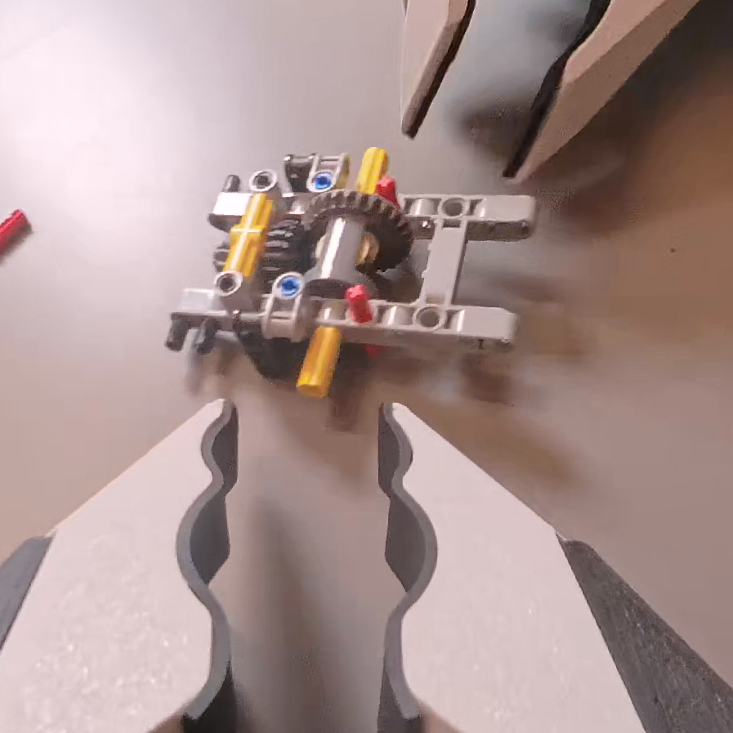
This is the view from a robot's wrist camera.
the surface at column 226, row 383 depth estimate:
173 millimeters
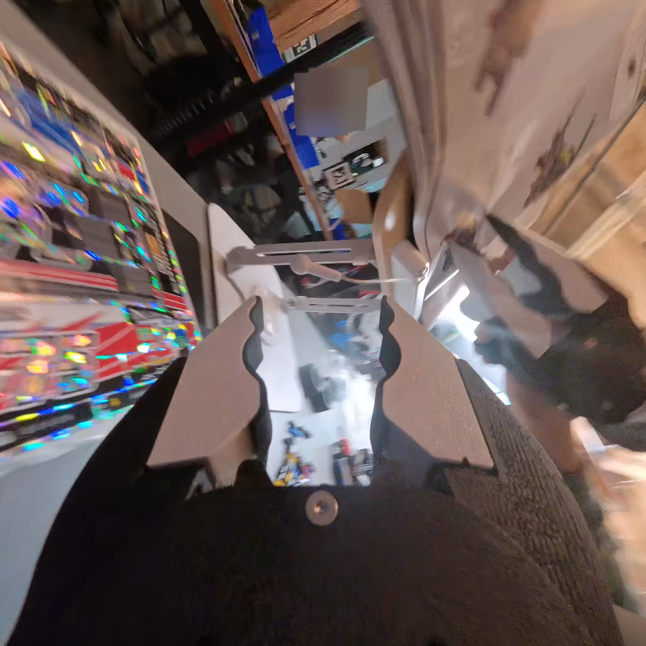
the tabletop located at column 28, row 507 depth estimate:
89 millimeters
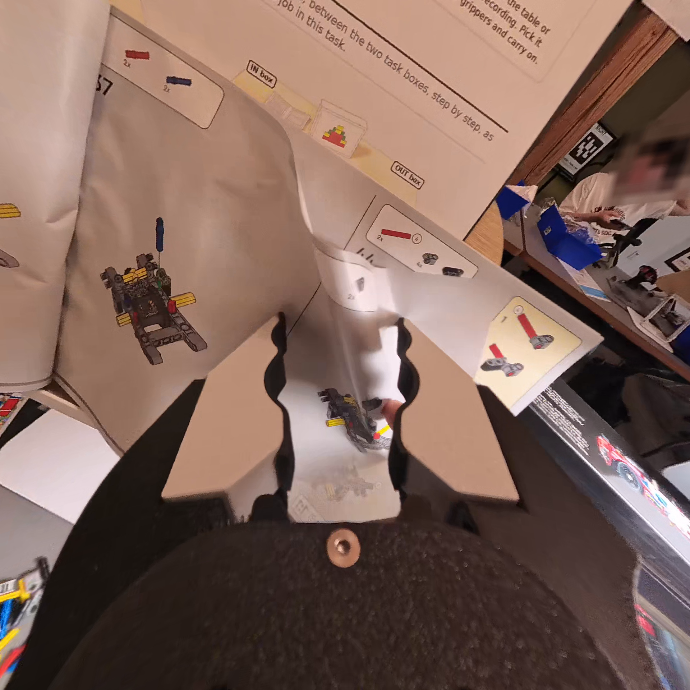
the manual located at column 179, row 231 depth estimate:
131 millimeters
